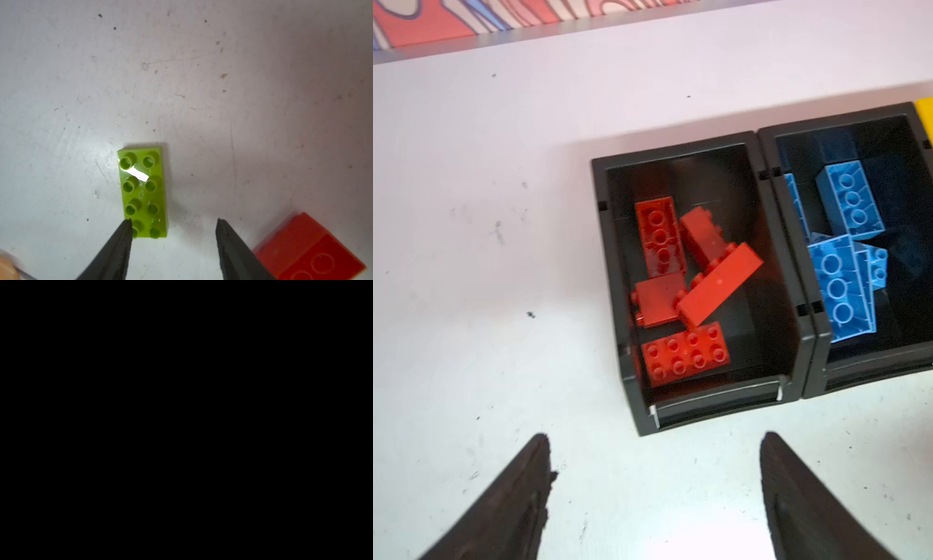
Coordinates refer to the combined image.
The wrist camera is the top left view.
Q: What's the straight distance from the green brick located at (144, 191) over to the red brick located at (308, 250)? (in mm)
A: ~106 millimeters
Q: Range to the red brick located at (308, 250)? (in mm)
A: ~100 millimeters
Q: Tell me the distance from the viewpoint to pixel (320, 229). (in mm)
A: ~103 millimeters
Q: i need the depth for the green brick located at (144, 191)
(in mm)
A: ~111 millimeters
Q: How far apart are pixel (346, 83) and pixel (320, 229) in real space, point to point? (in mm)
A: ~87 millimeters
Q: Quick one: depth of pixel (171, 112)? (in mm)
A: ~113 millimeters
